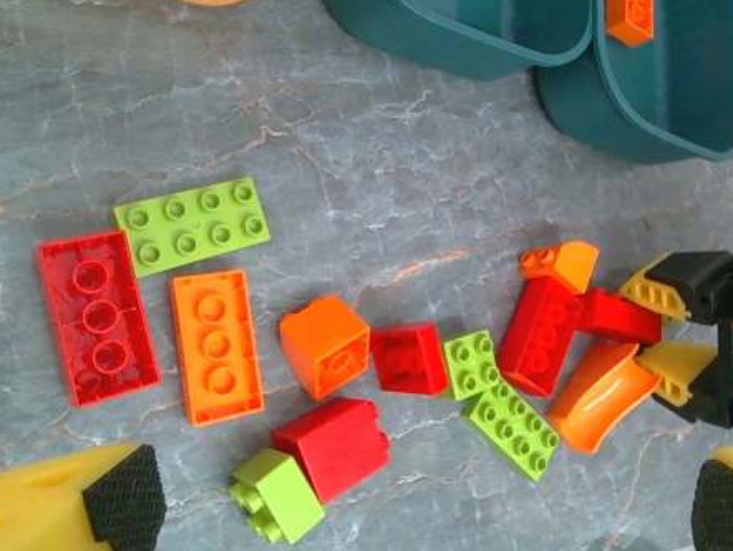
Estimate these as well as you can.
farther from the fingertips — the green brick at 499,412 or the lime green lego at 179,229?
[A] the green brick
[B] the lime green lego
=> [A]
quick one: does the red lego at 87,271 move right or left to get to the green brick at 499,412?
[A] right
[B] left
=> [A]
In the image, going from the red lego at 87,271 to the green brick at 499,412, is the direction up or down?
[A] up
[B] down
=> [B]
